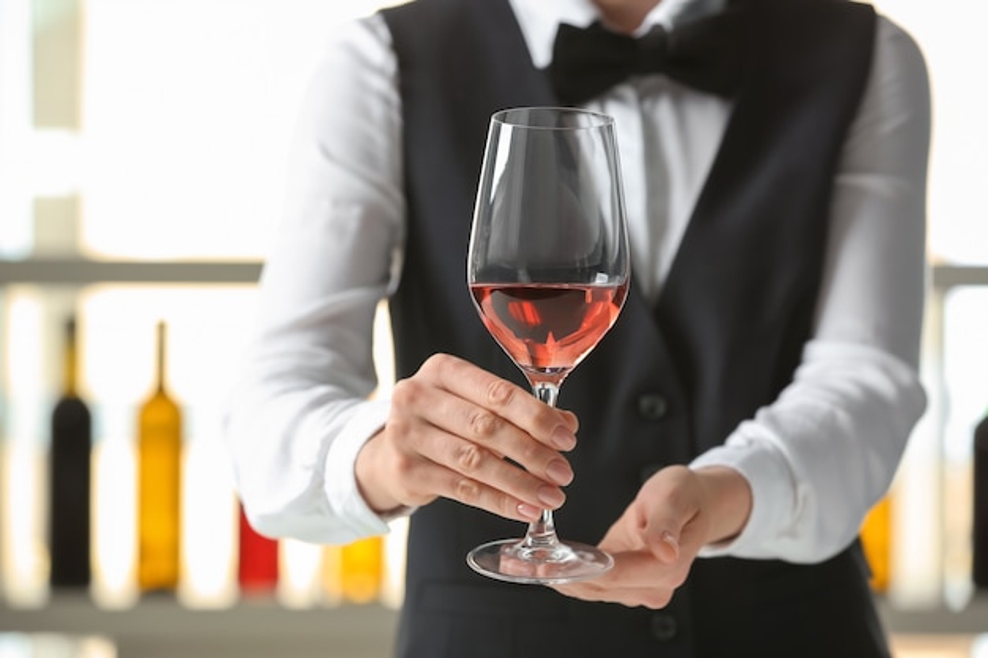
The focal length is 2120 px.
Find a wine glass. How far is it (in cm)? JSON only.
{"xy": [548, 283], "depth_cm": 109.2}
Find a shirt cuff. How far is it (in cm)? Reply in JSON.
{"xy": [346, 475], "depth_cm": 123.0}
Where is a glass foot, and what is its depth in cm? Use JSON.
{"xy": [538, 562], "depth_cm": 112.4}
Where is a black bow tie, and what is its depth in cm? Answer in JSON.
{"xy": [644, 56], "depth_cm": 143.0}
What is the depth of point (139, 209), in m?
2.007
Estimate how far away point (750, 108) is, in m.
1.442
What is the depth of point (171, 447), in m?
1.913
